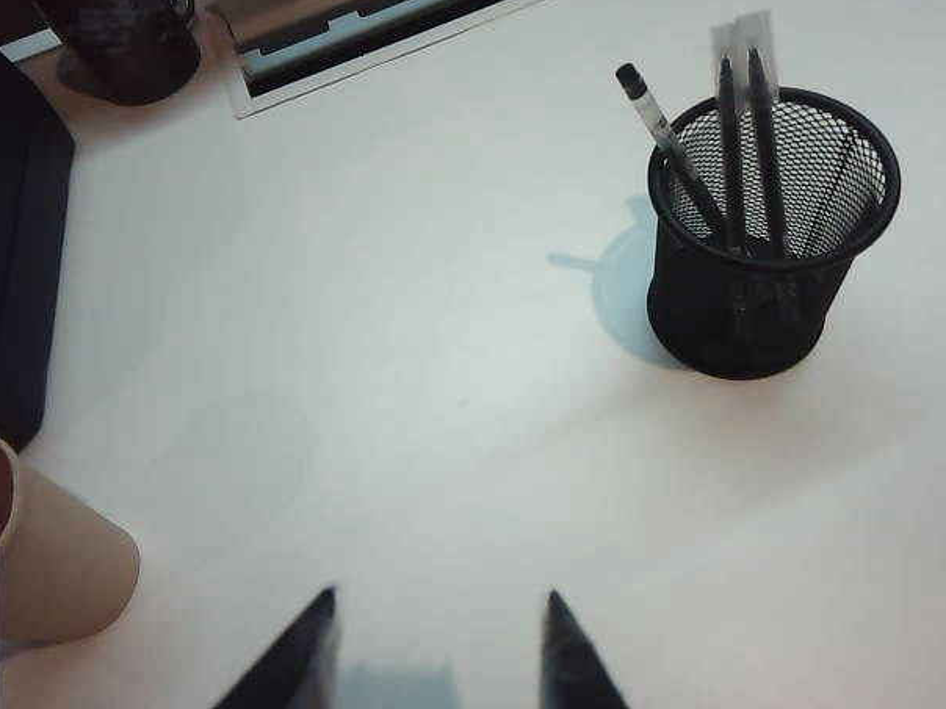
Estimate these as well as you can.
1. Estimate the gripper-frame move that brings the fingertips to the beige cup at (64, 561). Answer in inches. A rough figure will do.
Go 6in left, 5in down and 5in forward.
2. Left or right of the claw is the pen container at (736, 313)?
I'm going with right.
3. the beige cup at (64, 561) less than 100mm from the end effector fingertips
No
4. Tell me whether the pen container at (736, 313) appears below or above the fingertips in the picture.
The pen container at (736, 313) appears above the fingertips in the picture.
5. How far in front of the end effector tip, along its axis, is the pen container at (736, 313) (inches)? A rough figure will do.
8in along the approach axis.
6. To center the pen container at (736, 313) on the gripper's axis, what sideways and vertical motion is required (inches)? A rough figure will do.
It's 4in right and 2in down.
